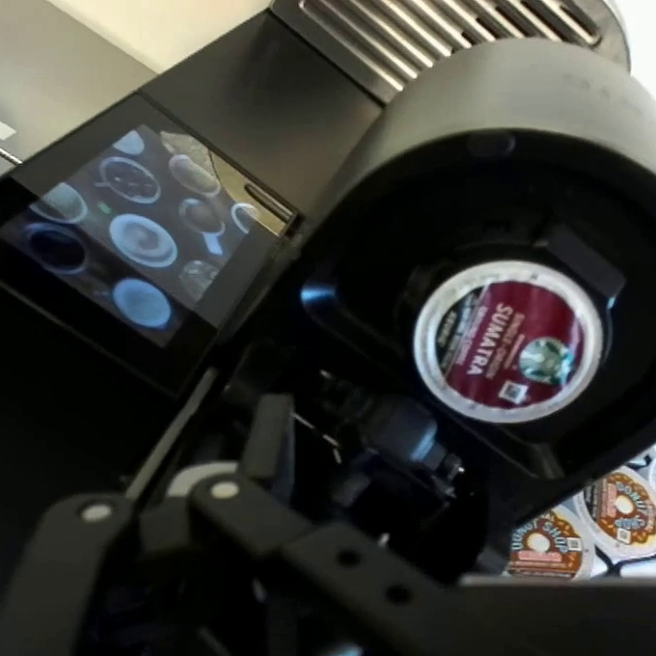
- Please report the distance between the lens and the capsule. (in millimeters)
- 194 mm.
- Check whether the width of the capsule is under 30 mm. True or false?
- False.
